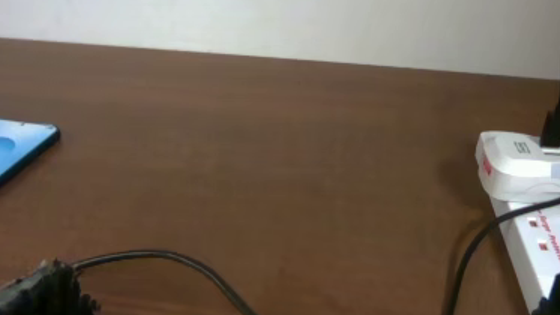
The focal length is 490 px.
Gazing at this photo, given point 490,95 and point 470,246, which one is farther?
point 490,95

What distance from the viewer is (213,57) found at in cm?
62.2

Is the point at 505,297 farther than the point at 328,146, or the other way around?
the point at 328,146

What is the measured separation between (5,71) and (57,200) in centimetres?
27.0

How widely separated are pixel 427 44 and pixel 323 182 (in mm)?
285

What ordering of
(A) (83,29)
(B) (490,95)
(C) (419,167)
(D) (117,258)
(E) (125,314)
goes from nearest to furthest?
1. (E) (125,314)
2. (D) (117,258)
3. (C) (419,167)
4. (B) (490,95)
5. (A) (83,29)

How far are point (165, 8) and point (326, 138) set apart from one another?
0.291 meters

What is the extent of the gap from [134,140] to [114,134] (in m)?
0.023

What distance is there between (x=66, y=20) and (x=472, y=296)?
57.7 cm

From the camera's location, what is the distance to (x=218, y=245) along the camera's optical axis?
34.6 cm

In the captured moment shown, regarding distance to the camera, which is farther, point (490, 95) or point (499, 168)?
point (490, 95)

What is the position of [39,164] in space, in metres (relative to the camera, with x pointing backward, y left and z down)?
(-0.422, 0.199, 0.005)

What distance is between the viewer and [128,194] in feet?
1.282

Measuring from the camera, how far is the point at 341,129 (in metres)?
0.480

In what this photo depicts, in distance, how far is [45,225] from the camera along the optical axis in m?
0.361

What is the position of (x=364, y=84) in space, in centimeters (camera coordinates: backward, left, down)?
(-56.4, -10.0, -8.6)

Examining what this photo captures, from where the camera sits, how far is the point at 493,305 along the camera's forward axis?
30.4 cm

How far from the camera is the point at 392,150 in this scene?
1.469ft

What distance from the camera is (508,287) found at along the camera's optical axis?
0.317 m

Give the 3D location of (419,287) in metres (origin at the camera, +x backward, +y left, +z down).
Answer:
(-0.316, -0.091, 0.083)

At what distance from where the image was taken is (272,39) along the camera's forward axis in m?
0.613

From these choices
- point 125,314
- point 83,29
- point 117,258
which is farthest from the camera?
point 83,29

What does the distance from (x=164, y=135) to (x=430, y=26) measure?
342 millimetres
